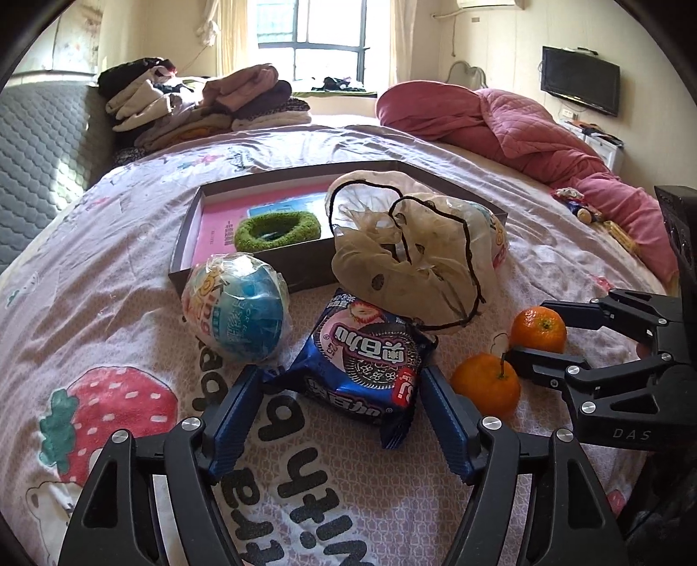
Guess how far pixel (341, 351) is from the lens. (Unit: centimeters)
11.3 cm
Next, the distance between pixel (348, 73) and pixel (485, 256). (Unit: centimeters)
390.5 cm
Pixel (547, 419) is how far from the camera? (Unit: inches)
4.2 in
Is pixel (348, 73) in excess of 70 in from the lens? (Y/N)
Y
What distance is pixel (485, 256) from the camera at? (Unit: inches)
4.6 in
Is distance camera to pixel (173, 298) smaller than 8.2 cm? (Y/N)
N
